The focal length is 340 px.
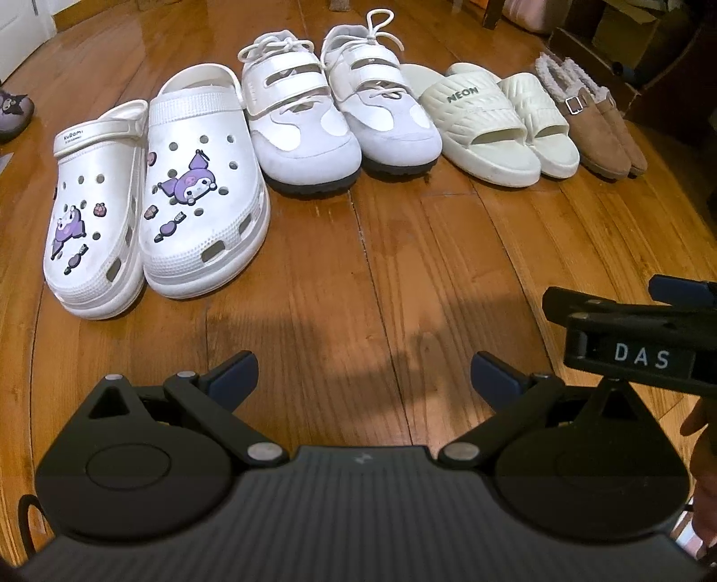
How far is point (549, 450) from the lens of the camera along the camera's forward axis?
0.053 m

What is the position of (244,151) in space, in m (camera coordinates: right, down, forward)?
(-0.105, -0.105, 0.251)

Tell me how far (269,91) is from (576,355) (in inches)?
13.11

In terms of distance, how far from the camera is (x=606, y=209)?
0.377 m

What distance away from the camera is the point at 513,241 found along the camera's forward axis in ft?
1.049

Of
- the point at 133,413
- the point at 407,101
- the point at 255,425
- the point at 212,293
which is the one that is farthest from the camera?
the point at 407,101

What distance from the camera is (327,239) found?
0.961 feet

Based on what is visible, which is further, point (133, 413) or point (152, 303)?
point (152, 303)

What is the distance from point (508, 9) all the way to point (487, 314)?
1.061 meters

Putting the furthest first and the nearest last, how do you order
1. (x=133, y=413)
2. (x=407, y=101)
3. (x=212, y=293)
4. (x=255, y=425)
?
1. (x=407, y=101)
2. (x=212, y=293)
3. (x=255, y=425)
4. (x=133, y=413)

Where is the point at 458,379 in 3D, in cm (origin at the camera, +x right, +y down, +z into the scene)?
(7.1, 8.1, 24.4)

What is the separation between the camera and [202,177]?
0.219 metres

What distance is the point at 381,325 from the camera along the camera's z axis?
259mm

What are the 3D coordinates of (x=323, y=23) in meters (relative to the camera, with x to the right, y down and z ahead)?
(-0.102, -0.566, 0.573)

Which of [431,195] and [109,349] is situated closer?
[109,349]

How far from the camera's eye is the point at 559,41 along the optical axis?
0.652 meters

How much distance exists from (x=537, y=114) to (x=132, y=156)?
0.470 meters

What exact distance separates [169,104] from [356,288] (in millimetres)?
229

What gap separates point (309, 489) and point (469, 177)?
37.0 cm

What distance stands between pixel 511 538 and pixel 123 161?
339 mm

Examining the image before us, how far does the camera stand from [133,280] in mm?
220

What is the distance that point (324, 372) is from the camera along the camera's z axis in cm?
23.6
